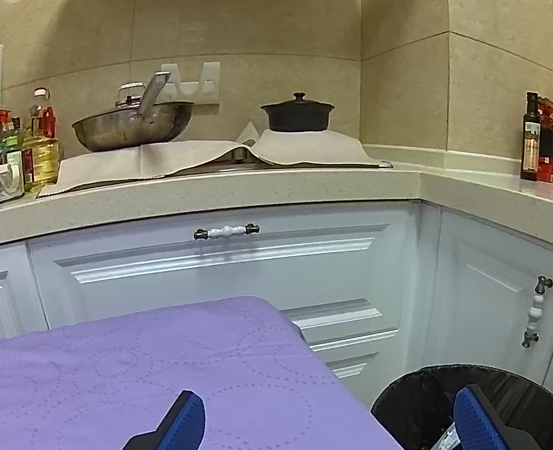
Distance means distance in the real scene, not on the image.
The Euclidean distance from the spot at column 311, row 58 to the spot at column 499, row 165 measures 71.6 centimetres.
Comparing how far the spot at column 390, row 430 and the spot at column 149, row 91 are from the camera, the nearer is the spot at column 390, row 430.
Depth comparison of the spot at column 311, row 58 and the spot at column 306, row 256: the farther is the spot at column 311, row 58.
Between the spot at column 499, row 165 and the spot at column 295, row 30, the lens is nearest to the spot at column 499, row 165.
